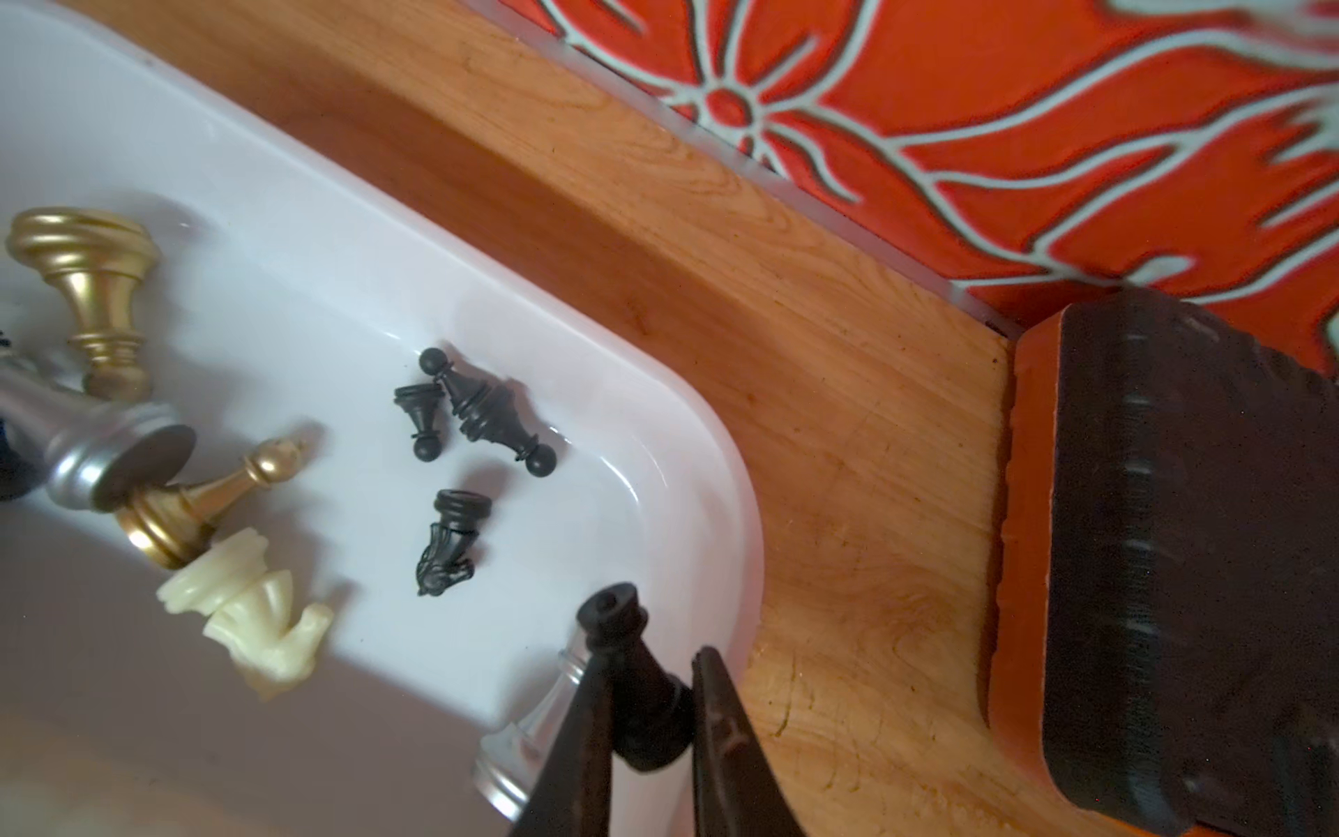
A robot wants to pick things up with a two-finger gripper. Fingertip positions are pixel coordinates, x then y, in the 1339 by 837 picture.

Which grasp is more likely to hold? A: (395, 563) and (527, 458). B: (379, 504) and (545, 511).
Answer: B

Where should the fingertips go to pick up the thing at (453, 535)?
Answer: [[373, 492], [548, 529]]

